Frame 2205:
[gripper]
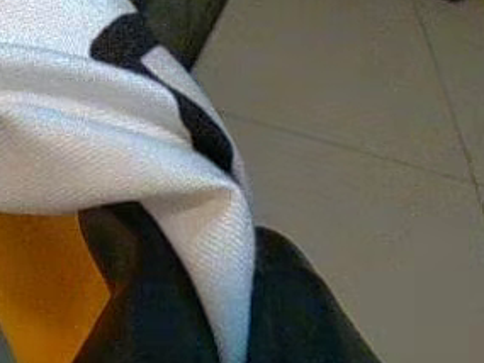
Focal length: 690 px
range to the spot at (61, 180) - 7.0 centimetres
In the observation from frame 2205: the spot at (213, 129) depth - 7.8 centimetres
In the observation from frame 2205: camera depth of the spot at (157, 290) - 6.7 centimetres
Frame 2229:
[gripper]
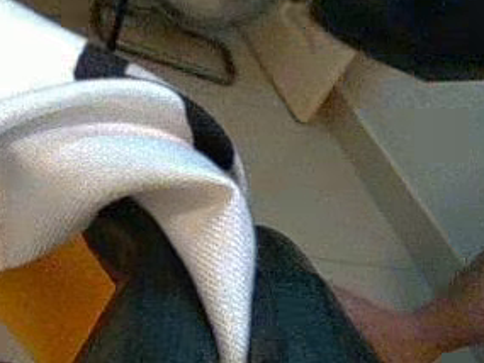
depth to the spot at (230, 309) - 6.9 centimetres
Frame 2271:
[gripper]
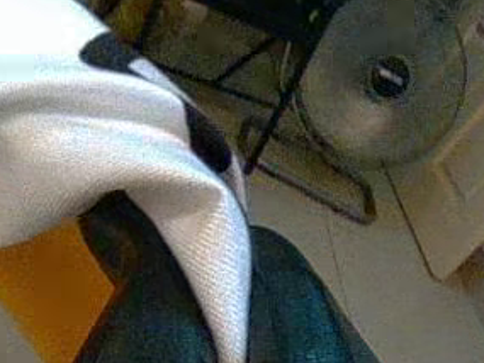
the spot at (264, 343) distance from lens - 6.8 centimetres
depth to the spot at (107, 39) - 9.4 centimetres
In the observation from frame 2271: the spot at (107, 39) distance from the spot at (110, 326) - 4.4 centimetres
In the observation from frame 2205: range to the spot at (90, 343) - 6.6 centimetres
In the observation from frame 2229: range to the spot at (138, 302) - 6.8 centimetres
